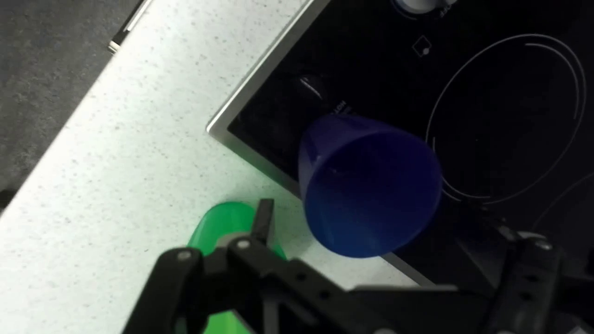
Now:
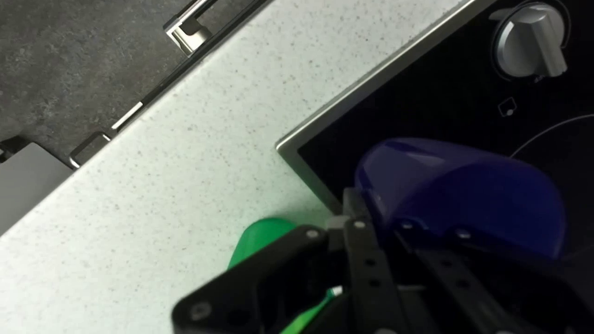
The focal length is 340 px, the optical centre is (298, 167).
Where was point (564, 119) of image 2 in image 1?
[483, 47]
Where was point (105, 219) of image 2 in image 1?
[59, 235]
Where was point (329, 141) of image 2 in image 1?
[257, 113]
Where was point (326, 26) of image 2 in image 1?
[222, 0]
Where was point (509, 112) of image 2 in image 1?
[425, 51]
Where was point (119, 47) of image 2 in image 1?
[85, 82]
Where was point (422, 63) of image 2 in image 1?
[325, 17]
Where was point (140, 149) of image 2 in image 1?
[74, 157]
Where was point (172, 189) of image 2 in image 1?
[117, 192]
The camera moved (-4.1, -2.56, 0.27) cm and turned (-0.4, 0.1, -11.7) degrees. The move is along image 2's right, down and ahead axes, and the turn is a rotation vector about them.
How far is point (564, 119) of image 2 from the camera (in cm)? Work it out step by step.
Match in image 1: (483, 47)
Lens distortion: small
Corrected for the turn = (483, 47) rotated by (0.4, -0.1, 11.7) degrees = (503, 85)
Parallax in x = 503 - 564 = -61 px
Pixels from centre = 503 - 298 = 205 px
Depth = (focal length * move right - pixels from centre * move ahead) / parallax = (340 * (-4.1) - 205 * 0.27) / (-61) = (-1394 - 55.35) / (-61) = -1449.35 / (-61) = 23.8 cm
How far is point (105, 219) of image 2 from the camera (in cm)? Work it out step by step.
Match in image 1: (59, 235)
Lens distortion: small
Corrected for the turn = (59, 235) rotated by (0.4, -0.1, 11.7) degrees = (50, 183)
Parallax in x = 50 - 105 = -55 px
Pixels from centre = 50 - 298 = -248 px
Depth = (focal length * move right - pixels from centre * move ahead) / parallax = (340 * (-4.1) - (-248) * 0.27) / (-55) = (-1394 - (-66.96)) / (-55) = -1327.04 / (-55) = 24.1 cm
